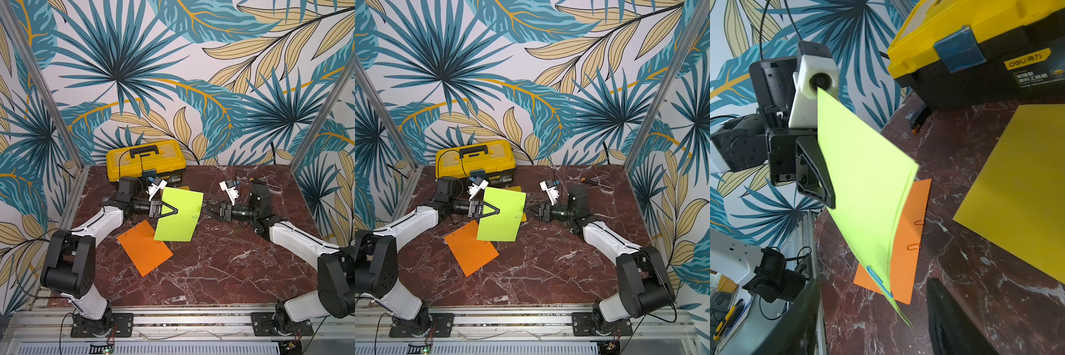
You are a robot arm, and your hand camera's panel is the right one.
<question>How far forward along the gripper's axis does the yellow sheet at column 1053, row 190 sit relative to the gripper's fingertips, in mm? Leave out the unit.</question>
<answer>147</answer>
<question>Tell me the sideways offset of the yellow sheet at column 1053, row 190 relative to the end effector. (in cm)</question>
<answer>21.9 right</answer>
